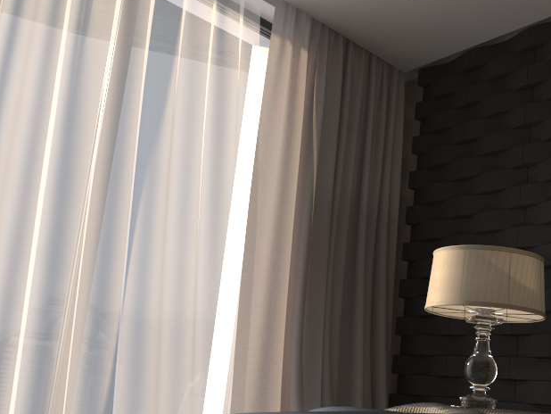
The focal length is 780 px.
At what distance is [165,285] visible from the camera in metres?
3.35

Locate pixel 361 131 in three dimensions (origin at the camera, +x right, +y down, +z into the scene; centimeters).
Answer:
(47, -41, 424)

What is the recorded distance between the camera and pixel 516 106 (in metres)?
3.70

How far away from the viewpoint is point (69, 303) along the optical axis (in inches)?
118

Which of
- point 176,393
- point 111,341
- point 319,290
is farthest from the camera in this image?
point 319,290

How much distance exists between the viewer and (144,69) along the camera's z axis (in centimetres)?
333

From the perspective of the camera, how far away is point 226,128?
3.60m

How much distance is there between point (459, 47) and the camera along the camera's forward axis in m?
4.06

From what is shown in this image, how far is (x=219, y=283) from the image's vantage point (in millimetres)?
3513

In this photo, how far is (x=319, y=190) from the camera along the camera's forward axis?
12.9ft

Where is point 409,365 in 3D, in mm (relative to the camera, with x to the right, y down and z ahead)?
(677, 806, 3916)

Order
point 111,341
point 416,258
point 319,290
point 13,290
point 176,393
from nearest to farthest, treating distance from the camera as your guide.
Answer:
1. point 13,290
2. point 111,341
3. point 176,393
4. point 319,290
5. point 416,258

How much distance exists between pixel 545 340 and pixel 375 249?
1.20 meters

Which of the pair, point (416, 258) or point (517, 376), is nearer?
point (517, 376)

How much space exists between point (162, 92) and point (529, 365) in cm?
194

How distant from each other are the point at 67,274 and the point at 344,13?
6.11 ft

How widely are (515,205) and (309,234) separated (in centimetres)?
98

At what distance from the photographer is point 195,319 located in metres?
3.44

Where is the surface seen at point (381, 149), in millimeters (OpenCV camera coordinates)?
(573, -313, 4247)

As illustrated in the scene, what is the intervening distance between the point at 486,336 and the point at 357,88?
5.81ft

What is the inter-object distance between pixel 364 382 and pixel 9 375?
1732 mm

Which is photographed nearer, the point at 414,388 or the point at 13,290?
the point at 13,290

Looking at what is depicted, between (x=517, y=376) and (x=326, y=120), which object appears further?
(x=326, y=120)
